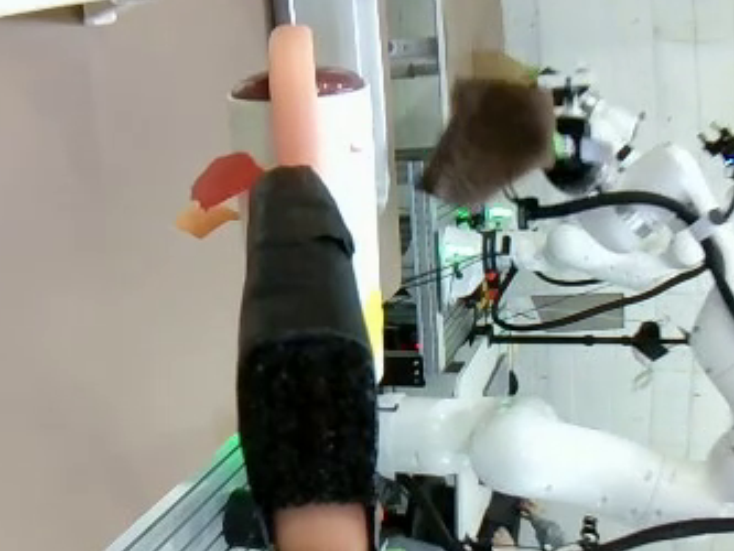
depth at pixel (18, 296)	43.5 cm.
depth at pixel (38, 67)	45.2 cm.
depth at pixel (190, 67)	62.4 cm.
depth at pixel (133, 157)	54.9 cm.
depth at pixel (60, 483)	46.6 cm.
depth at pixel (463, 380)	237.5 cm.
